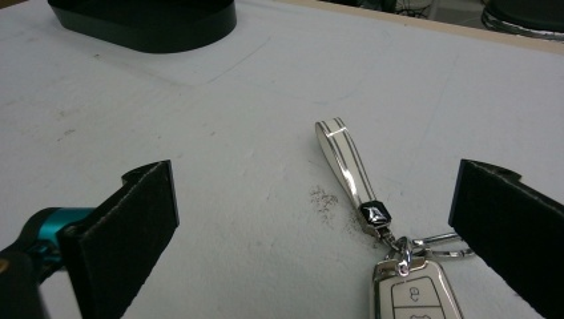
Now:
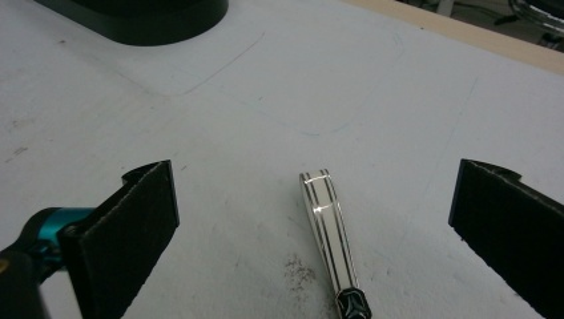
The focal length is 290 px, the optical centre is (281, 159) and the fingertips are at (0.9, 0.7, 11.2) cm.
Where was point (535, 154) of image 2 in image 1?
[516, 103]
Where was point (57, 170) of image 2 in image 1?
[103, 143]
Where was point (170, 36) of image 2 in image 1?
[189, 44]
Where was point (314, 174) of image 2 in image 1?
[329, 121]
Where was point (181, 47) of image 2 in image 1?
[200, 51]
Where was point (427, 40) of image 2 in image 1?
[411, 33]
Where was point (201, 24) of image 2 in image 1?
[216, 33]
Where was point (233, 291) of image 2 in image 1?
[267, 216]
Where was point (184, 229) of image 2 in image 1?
[218, 176]
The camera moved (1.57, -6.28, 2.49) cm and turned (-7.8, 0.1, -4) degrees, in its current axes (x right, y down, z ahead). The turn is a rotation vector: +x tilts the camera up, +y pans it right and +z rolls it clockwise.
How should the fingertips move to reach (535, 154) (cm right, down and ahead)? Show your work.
Match in image 1: (516, 103)
Lens distortion: small
With the camera's turn undone = (516, 103) rotated by (7.8, -0.1, 4) degrees = (528, 78)
Disparity in y = 78 - 154 = -76 px
Pixels from centre = 78 - 159 = -81 px
Depth = (focal length * move down - pixels from centre * move ahead) / disparity = (290 * (-6.28) - (-81) * 2.49) / (-76) = (-1821.2 - (-201.69)) / (-76) = -1619.51 / (-76) = 21.3 cm
Right of the camera ≈ 18.8 cm
Down from the camera ≈ -0.3 cm
From the fingertips = (right, down, depth) - fingertips = (18.8, -0.3, 21.3) - (0.9, 0.7, 11.2) = (17.9, -1.0, 10.1) cm
Between the fingers? no
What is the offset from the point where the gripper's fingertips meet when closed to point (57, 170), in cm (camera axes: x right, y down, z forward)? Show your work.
Match in image 1: (103, 143)
Lens distortion: small
With the camera's turn undone = (103, 143) rotated by (7.8, -0.1, 4) degrees = (102, 90)
Disparity in y = 90 - 170 = -80 px
Pixels from centre = 90 - 159 = -69 px
Depth = (focal length * move down - pixels from centre * move ahead) / disparity = (290 * (-6.28) - (-69) * 2.49) / (-80) = (-1821.2 - (-171.81)) / (-80) = -1649.39 / (-80) = 20.6 cm
Right of the camera ≈ -16.1 cm
Down from the camera ≈ 0.8 cm
From the fingertips = (right, down, depth) - fingertips = (-16.1, 0.8, 20.6) - (0.9, 0.7, 11.2) = (-17.0, 0.1, 9.4) cm
Between the fingers? no
